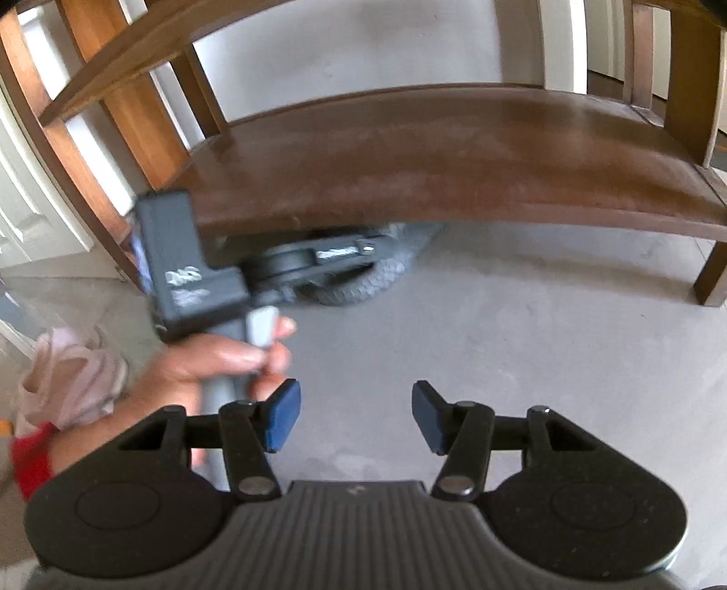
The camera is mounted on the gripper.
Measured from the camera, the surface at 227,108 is 52.7 centimeters away.
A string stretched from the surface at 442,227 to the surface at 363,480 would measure 26.3 centimeters.
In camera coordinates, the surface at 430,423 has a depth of 9.6 centimeters.
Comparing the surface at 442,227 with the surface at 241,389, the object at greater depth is the surface at 442,227.
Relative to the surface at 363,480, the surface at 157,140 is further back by 15.8 centimeters.
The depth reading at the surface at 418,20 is 35.5 centimeters.
